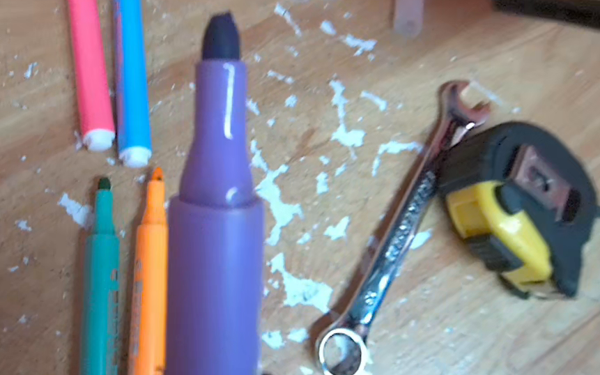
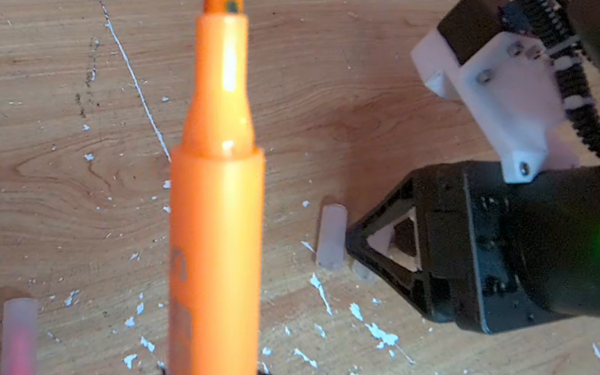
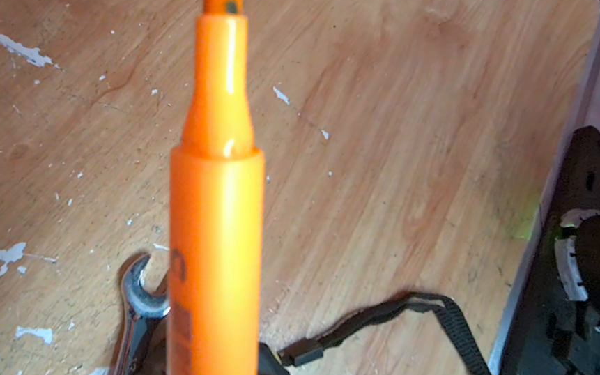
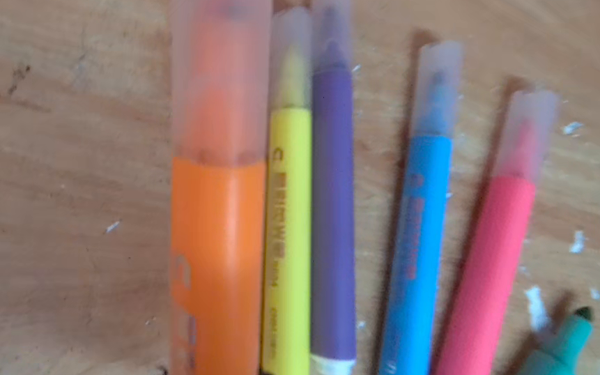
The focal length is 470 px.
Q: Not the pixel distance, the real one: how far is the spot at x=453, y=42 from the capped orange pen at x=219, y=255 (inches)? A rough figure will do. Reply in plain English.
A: It comes to 7 inches.
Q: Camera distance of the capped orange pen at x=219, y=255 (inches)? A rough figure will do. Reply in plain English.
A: Depth: 3 inches.
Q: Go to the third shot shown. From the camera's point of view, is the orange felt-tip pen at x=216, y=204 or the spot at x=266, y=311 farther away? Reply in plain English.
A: The spot at x=266, y=311.
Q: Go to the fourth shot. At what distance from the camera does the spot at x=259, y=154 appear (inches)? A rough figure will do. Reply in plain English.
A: Its depth is about 3 inches.
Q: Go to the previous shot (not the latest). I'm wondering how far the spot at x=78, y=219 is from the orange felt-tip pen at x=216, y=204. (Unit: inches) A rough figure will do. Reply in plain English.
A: About 6 inches apart.
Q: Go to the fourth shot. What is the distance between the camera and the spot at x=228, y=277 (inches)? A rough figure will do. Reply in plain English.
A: The spot at x=228, y=277 sits about 3 inches away.
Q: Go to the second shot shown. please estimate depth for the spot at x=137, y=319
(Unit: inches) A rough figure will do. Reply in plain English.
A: 10 inches, roughly.
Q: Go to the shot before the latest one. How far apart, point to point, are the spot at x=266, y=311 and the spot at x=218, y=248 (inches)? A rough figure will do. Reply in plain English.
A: roughly 7 inches
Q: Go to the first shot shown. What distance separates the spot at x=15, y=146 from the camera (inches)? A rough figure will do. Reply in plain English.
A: I'd say 8 inches.
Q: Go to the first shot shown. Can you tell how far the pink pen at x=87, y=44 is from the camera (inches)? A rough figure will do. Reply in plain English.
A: Estimated at 8 inches.
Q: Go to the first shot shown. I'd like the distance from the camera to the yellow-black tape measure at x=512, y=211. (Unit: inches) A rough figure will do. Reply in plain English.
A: 9 inches from the camera.
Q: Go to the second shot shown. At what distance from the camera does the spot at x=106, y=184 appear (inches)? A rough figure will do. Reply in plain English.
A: Its depth is about 10 inches.
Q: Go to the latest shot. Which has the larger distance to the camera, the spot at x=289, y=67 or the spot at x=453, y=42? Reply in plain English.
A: That's the spot at x=453, y=42.
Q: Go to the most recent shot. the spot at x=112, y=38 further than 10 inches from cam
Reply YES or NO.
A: NO.
